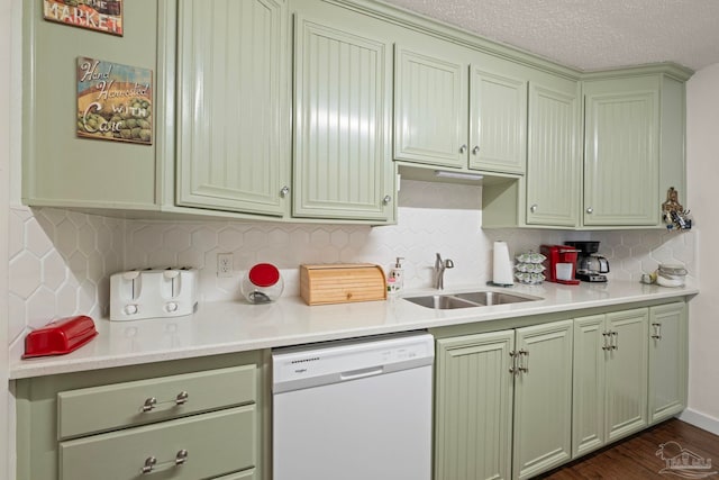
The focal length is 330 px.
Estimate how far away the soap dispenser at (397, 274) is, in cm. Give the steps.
Edge pixels: (397, 256), (395, 292)
Physical size ≈ 20.9 cm
Size in the image = √((397 - 395)² + (292 - 256)²) = 36 px
Distance from the camera = focal length · physical size / size in the image = 330 · 20.9 / 36 = 191.6 cm
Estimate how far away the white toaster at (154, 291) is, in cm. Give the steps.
Edge pixels: (109, 296), (198, 292)
Physical size ≈ 34.9 cm
Size in the image = √((198 - 109)² + (296 - 292)²) = 89 px
Distance from the camera = focal length · physical size / size in the image = 330 · 34.9 / 89 = 129.4 cm
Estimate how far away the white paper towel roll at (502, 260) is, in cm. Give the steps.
Edge pixels: (502, 241), (502, 285)
Physical size ≈ 30.2 cm
Size in the image = 285 - 241 = 44 px
Distance from the camera = focal length · physical size / size in the image = 330 · 30.2 / 44 = 226.5 cm
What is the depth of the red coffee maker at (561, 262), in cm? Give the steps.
Edge pixels: (559, 244), (559, 283)
Physical size ≈ 28.4 cm
Size in the image = 283 - 244 = 39 px
Distance from the camera = focal length · physical size / size in the image = 330 · 28.4 / 39 = 240.3 cm
